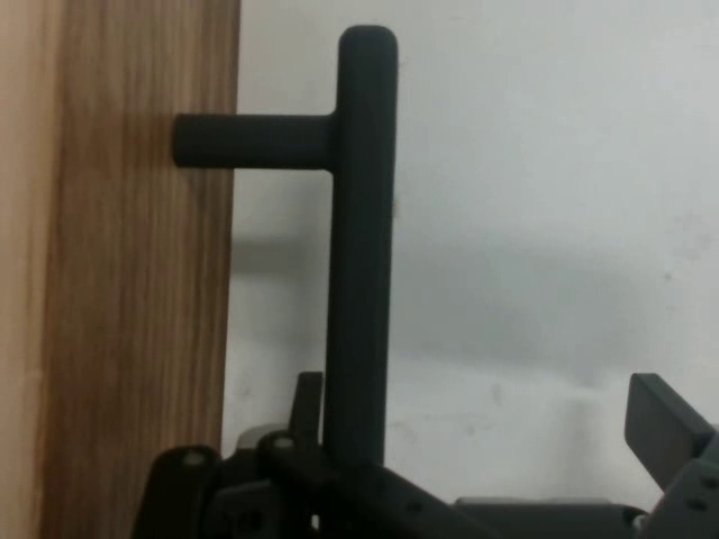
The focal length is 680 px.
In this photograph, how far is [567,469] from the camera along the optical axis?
0.754ft

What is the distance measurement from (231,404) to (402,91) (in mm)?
127

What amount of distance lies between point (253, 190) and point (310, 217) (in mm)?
23

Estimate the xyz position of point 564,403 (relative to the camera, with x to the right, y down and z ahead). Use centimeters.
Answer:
(6.9, 4.6, 23.1)

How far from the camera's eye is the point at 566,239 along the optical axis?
233 millimetres

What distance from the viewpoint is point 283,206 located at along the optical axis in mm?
244

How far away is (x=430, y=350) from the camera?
0.236 metres

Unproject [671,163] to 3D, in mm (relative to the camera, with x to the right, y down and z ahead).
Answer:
(104, -35, 230)

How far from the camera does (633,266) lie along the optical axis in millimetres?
230

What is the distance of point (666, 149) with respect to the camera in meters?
0.230

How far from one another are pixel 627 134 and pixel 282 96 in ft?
0.394

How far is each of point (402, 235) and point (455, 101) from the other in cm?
5.0

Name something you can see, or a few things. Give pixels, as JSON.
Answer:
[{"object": "drawer", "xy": [134, 282]}]

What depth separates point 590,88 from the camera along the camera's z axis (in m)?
0.234

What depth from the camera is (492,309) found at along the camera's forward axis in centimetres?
23.4
